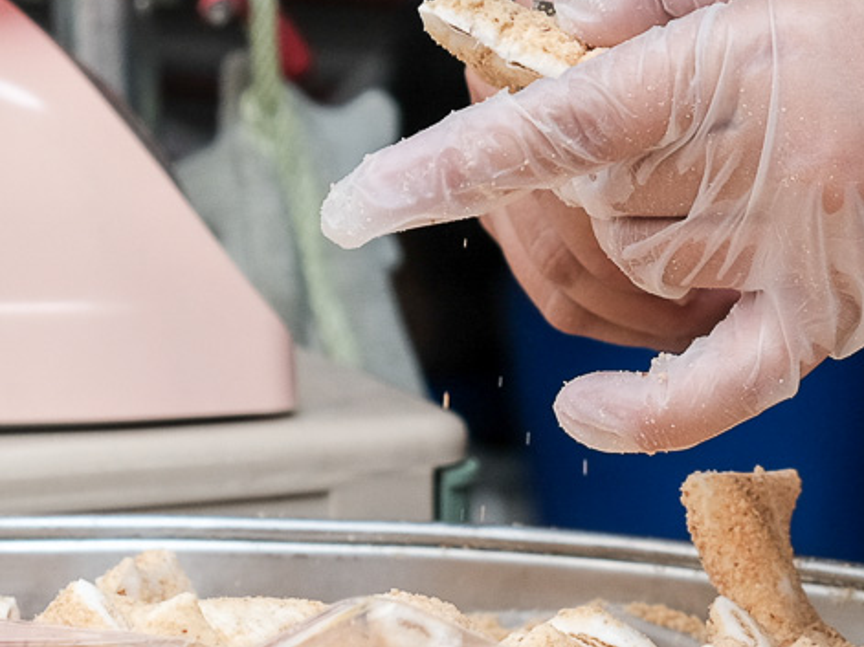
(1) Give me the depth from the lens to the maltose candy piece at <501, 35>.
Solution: 24.7 in
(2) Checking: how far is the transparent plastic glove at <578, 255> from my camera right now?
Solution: 28.7 in
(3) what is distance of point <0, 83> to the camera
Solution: 34.6 in
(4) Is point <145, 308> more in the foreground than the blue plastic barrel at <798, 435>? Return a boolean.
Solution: true
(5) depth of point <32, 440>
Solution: 34.2 in
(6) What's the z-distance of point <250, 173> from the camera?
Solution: 43.7 in
